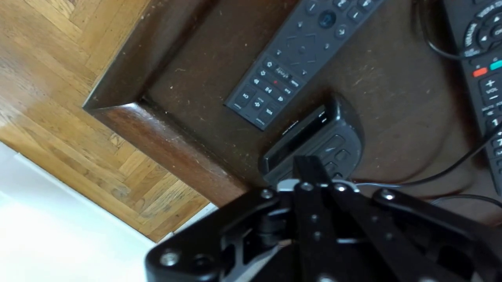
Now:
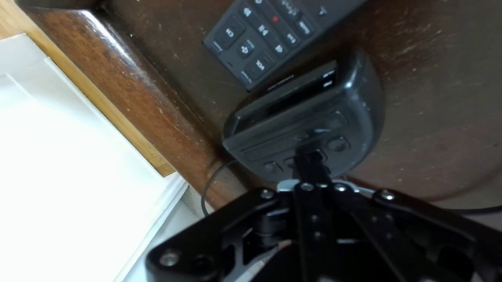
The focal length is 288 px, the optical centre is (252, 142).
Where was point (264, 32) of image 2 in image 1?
[269, 91]
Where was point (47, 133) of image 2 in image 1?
[31, 228]
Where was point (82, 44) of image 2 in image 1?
[135, 126]
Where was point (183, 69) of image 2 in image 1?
[208, 127]
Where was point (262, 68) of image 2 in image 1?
[271, 113]
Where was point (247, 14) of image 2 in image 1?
[256, 82]
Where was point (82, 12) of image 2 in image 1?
[132, 104]
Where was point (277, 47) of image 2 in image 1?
[279, 98]
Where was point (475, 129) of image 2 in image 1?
[412, 119]
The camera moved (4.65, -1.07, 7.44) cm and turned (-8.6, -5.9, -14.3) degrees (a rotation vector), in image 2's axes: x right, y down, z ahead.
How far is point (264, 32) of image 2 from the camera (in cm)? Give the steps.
Match in image 1: (269, 91)
Lens distortion: small
With the camera's turn undone = (269, 91) rotated by (8.6, 5.9, 14.3) degrees = (318, 54)
Shift in x = 318 − 264 = 54 px
Pixels from centre = 318 − 252 = 66 px
Depth = (focal length × move right − pixels from centre × move ahead) ÷ shift = (288 × 4.65 − 66 × 7.44) ÷ 54 = (1339.2 − 491.04) ÷ 54 = 848.16 ÷ 54 = 15.7 cm
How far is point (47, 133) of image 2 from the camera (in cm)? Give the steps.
Match in image 1: (31, 228)
Lens distortion: small
With the camera's turn undone = (31, 228) rotated by (8.6, 5.9, 14.3) degrees = (70, 131)
Shift in x = 70 − 47 = 23 px
Pixels from centre = 70 − 252 = -182 px
Depth = (focal length × move right − pixels from centre × move ahead) ÷ shift = (288 × 4.65 − (-182) × 7.44) ÷ 23 = (1339.2 − (-1354.08)) ÷ 23 = 2693.28 ÷ 23 = 117.1 cm
